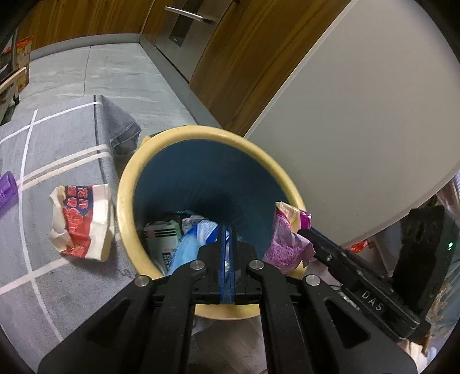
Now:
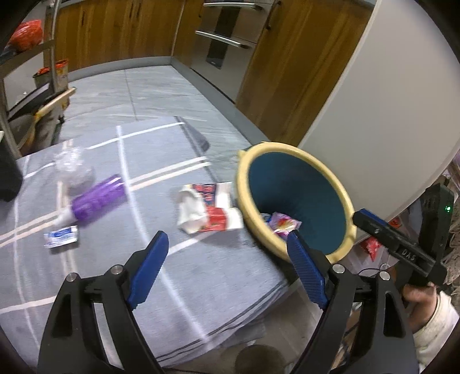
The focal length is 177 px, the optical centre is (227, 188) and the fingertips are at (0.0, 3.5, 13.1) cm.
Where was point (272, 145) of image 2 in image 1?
[196, 130]
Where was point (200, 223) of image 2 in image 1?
[63, 241]
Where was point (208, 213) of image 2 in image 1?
[69, 229]
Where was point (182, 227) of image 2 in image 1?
[51, 243]
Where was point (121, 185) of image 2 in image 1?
[10, 185]
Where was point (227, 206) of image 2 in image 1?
[103, 218]
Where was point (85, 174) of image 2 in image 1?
out of view
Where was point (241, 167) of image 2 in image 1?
[132, 161]
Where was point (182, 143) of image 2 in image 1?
[86, 128]
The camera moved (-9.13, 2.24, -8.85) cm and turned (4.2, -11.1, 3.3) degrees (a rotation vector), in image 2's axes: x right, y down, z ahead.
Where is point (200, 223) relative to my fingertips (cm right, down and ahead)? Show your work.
Match in image 1: (63, 241)
Lens distortion: too large to triangulate
Depth by eye ≈ 21.3 cm
Right of the camera = (x − centre x) × depth / focal length = (200 − 227) × 21.3 / 177 = -3.2 cm
Down from the camera = (y − centre y) × depth / focal length = (223 − 188) × 21.3 / 177 = 4.2 cm
Offset = (right, down, depth) − fingertips = (-3.2, 4.2, 21.3) − (0.0, 3.5, 13.1) = (-3.2, 0.7, 8.2) cm
Between the fingers? no
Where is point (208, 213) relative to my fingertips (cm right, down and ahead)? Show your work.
Match in image 1: (69, 229)
Lens distortion: too large to triangulate
Depth by eye ≈ 22.0 cm
Right of the camera = (x − centre x) × depth / focal length = (208 − 227) × 22.0 / 177 = -2.4 cm
Down from the camera = (y − centre y) × depth / focal length = (213 − 188) × 22.0 / 177 = 3.1 cm
Offset = (right, down, depth) − fingertips = (-2.4, 3.1, 22.0) − (0.0, 3.5, 13.1) = (-2.4, -0.4, 8.9) cm
Between the fingers? no
